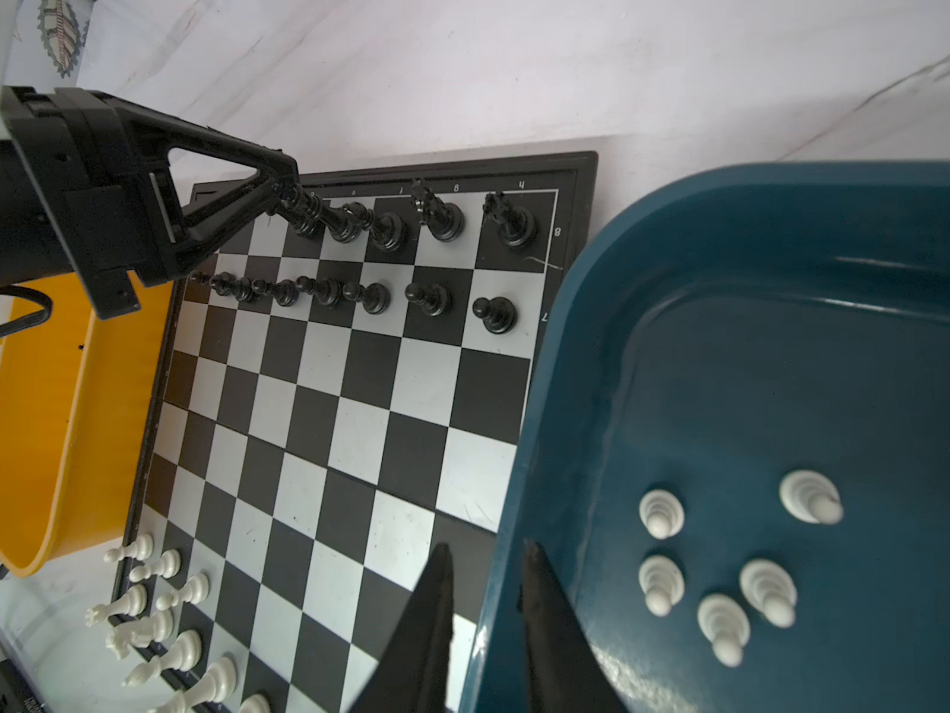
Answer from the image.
[request] Are your fingers closer to the white pawn at [721, 617] or the board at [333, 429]?
[reply] the white pawn
[request] What is the vertical displacement of the blue tray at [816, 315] from the gripper axis in the gripper's frame?
[reply] 3.0 cm up
[request] Where is the blue tray left-right relative to the gripper fingers, and how far?
[reply] 12.2 cm right
[request] What's the forward offset of the blue tray from the fingertips along the tool axis?
[reply] ~6.8 cm
